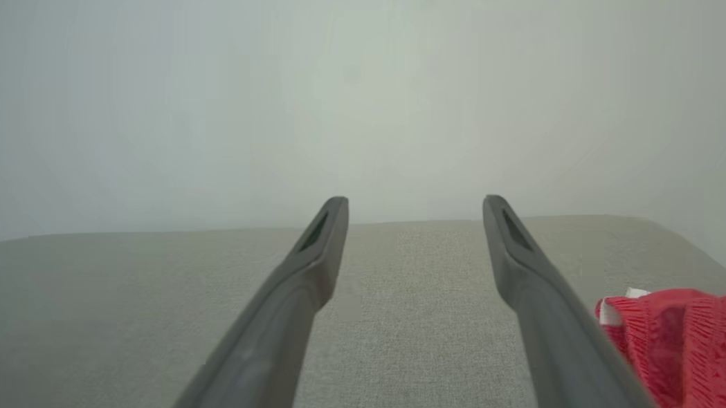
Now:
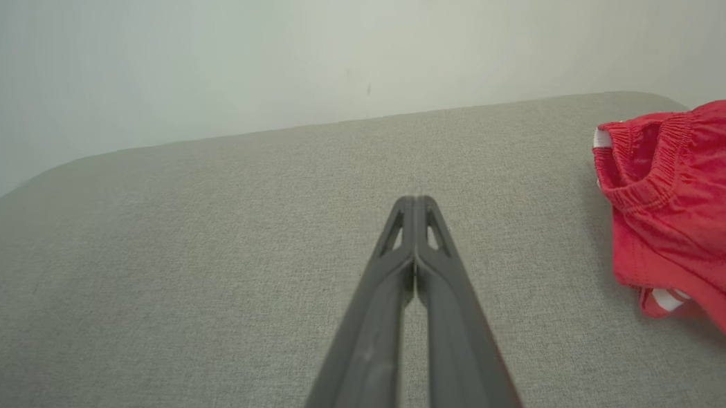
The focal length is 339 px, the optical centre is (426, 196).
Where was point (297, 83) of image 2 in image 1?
[271, 174]
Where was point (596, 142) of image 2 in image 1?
[603, 316]
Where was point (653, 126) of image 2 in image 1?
[674, 311]
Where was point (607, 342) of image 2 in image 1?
out of view
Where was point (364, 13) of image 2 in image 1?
[350, 114]
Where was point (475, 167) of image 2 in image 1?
[454, 314]
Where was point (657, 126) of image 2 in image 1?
[679, 312]
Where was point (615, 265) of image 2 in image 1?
out of view
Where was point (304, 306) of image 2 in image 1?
out of view
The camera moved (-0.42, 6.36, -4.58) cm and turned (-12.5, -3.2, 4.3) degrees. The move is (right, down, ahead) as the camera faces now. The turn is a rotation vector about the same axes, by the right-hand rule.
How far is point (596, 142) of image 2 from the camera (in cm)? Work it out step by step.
Match in image 1: (603, 316)
Lens distortion: small
Corrected for the turn = (603, 316) rotated by (12.5, 3.2, -4.3) degrees = (624, 226)
Disparity in y = 226 - 142 = 84 px
Pixels from centre = 226 - 196 = 30 px
Depth = (focal length * move down - pixels from centre * move ahead) / disparity = (339 * 6.36 - 30 * (-4.58)) / 84 = (2156.04 - (-137.4)) / 84 = 2293.44 / 84 = 27.3 cm
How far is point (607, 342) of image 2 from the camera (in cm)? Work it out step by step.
Match in image 1: out of view, so can't triangulate
Depth ~ 20.4 cm
